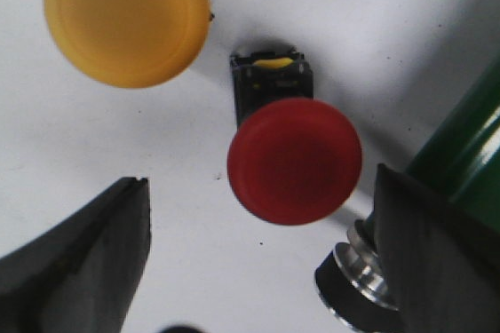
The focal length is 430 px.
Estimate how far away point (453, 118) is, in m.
0.14
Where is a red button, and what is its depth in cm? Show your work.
Position in the image: (295, 152)
Edge pixels: (227, 161), (361, 161)
Size in the image = 361 - 227 = 134 px
Actual size ≈ 3.8 cm
Depth = focal length · actual size / size in the image = 430 · 3.8 / 134 = 12.2 cm
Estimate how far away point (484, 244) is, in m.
0.08
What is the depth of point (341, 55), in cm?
19.2
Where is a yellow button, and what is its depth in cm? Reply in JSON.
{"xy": [128, 5], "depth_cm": 10.2}
